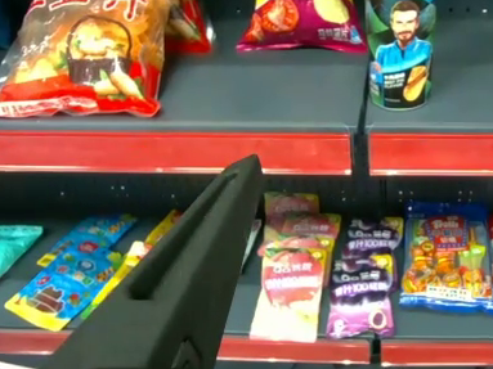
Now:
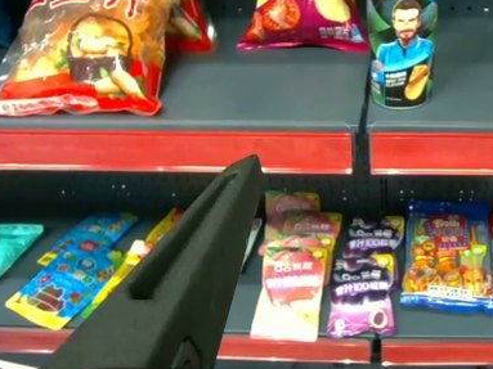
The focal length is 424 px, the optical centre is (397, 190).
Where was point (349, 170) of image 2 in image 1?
[348, 171]
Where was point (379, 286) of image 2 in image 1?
[378, 286]
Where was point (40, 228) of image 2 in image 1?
[39, 229]
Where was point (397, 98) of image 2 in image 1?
[395, 99]
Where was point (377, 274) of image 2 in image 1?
[376, 275]
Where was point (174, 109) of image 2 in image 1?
[173, 111]
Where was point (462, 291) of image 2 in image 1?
[462, 291]
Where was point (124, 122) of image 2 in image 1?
[123, 124]
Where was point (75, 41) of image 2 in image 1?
[74, 43]
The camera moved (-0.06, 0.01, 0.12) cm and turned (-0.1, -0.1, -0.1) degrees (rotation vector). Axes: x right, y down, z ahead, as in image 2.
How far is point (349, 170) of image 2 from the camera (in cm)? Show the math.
Match in image 1: (348, 171)
Lens distortion: small
With the camera's turn undone = (348, 171) rotated by (0.1, 0.1, 0.1) degrees = (349, 170)
Disparity in x = 349 - 349 = 0 px, too small to triangulate
Depth ≈ 41.2 cm
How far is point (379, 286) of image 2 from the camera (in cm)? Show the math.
Match in image 1: (378, 286)
Lens distortion: small
With the camera's turn undone = (378, 286) rotated by (0.1, 0.1, 0.1) degrees = (379, 285)
Disparity in y = 285 - 286 = -1 px, too small to triangulate
Depth ≈ 73.2 cm
